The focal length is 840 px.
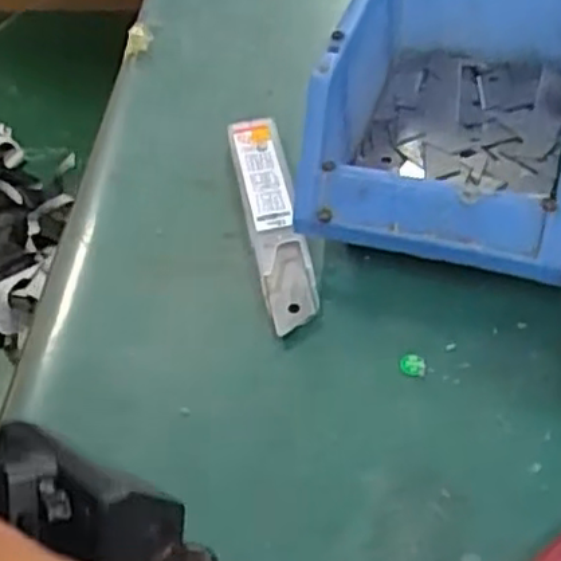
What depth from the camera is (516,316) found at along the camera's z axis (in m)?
0.353

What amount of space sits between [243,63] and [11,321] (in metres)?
0.834

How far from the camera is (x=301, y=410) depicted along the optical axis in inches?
13.30

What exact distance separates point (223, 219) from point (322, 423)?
124 millimetres

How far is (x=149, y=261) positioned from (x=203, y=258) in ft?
0.083

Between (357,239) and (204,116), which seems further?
(204,116)

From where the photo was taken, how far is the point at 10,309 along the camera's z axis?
3.927 ft

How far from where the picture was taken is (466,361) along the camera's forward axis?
0.345 m

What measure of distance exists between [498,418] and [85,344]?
0.172m

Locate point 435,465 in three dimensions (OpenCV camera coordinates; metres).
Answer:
(0.058, 0.068, 0.316)

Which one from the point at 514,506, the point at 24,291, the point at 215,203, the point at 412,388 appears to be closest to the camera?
the point at 514,506

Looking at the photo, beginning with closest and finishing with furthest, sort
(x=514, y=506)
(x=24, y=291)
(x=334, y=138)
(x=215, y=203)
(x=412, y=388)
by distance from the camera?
(x=514, y=506) → (x=412, y=388) → (x=334, y=138) → (x=215, y=203) → (x=24, y=291)

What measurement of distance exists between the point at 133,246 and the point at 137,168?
1.92 inches

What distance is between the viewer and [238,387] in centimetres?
34.7

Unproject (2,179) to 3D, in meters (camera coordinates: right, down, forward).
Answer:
(-0.469, -0.171, 1.426)

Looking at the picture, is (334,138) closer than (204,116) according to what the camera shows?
Yes

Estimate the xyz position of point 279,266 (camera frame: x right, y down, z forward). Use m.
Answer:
(0.000, -0.006, 0.378)

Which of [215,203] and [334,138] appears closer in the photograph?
[334,138]

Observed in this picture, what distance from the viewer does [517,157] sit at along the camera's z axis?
411 mm

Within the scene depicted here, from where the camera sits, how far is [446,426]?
32.5cm

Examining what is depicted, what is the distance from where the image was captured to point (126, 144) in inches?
17.27

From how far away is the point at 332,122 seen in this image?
367 millimetres

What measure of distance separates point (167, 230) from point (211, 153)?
0.171ft
